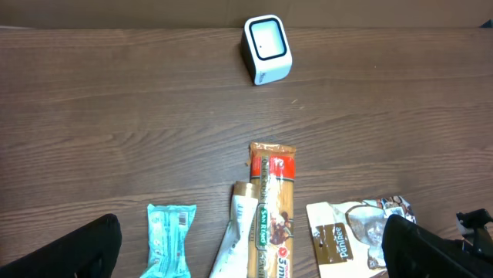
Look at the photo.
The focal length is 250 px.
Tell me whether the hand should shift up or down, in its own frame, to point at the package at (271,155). down
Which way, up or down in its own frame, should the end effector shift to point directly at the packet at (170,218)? down
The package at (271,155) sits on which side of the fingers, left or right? right
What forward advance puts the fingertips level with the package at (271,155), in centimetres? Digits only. 36.9
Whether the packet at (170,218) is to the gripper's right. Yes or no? no
